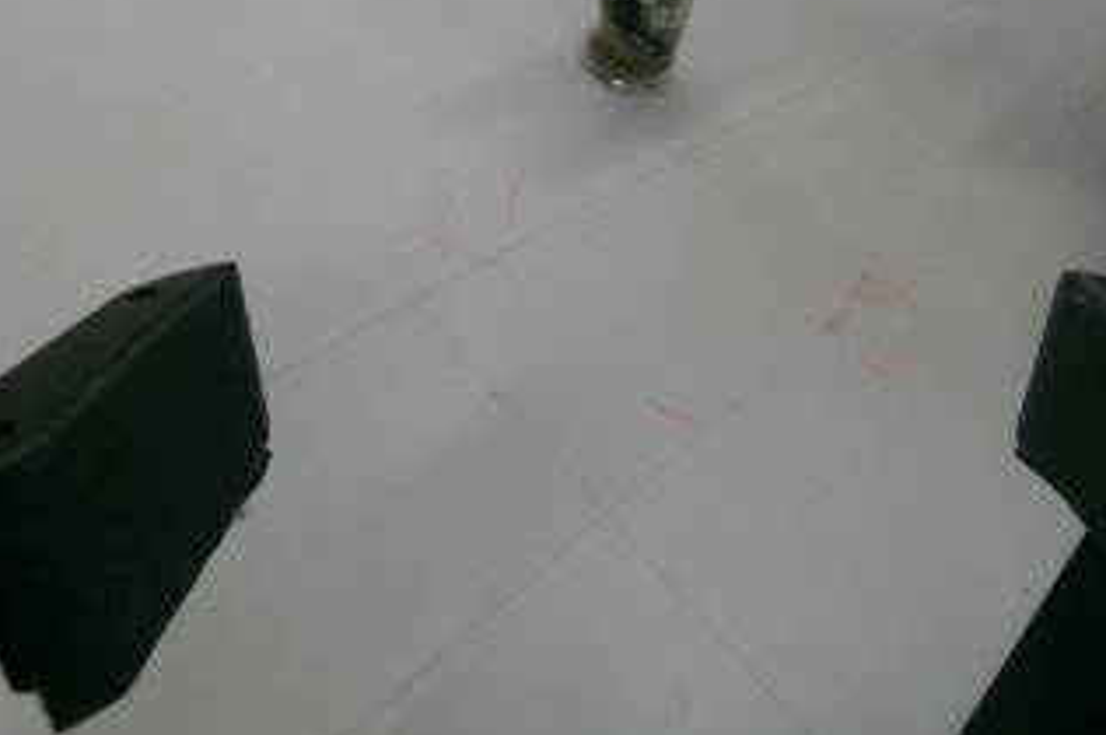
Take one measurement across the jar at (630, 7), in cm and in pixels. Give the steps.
Real span ≈ 3.3 cm
Endpoints: (601, 1), (683, 20)
Span in the image = √((683 - 601)² + (20 - 1)²) = 84 px
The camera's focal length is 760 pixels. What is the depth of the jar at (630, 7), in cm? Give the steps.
Depth = focal length × real span / span in the image = 760 × 3.3 / 84 = 29.9 cm
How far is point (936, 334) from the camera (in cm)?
28.9
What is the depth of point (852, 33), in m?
0.40
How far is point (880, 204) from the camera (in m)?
0.32
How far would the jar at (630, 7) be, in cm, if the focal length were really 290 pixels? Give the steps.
Depth = focal length × real span / span in the image = 290 × 3.3 / 84 = 11.4 cm
